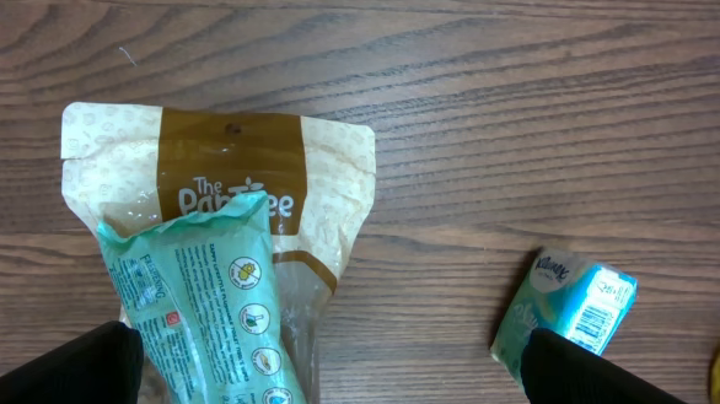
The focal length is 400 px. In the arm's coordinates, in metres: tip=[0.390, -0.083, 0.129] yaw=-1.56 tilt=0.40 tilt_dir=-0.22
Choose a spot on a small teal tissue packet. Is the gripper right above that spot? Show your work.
Small teal tissue packet: pixel (574, 300)
Where the gripper would land: (306, 258)
Gap right in the image ≈ 0.131 m
Gap up in the image ≈ -0.019 m
Image right, in the arm's axes = (cos(yaw), sin(yaw)) = (cos(-1.56), sin(-1.56)) = (0.011, -1.000)
Image up, in the arm's axes = (-sin(yaw), cos(yaw)) = (1.000, 0.011)
Move = gap right · image right + gap up · image up = 0.131 · (0.011, -1.000) + (-0.019) · (1.000, 0.011) = (-0.018, -0.131) m
Target = tip + move = (0.390, -0.083) + (-0.018, -0.131) = (0.372, -0.214) m
Length of the move = √((-0.018)² + (-0.131)²) = 0.132 m
Lined up (within 0.02 m)? 0.132 ≥ 0.02, so no
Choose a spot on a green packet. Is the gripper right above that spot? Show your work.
Green packet: pixel (192, 273)
Where the gripper would land: (306, 258)
Gap right in the image ≈ -0.047 m
Gap up in the image ≈ 0.002 m
Image right, in the arm's axes = (cos(yaw), sin(yaw)) = (cos(-1.56), sin(-1.56)) = (0.011, -1.000)
Image up, in the arm's axes = (-sin(yaw), cos(yaw)) = (1.000, 0.011)
Move = gap right · image right + gap up · image up = -0.047 · (0.011, -1.000) + 0.002 · (1.000, 0.011) = (0.001, 0.047) m
Target = tip + move = (0.390, -0.083) + (0.001, 0.047) = (0.391, -0.036) m
Length of the move = √(0.001² + 0.047²) = 0.047 m
Lined up (within 0.02 m)? 0.047 ≥ 0.02, so no
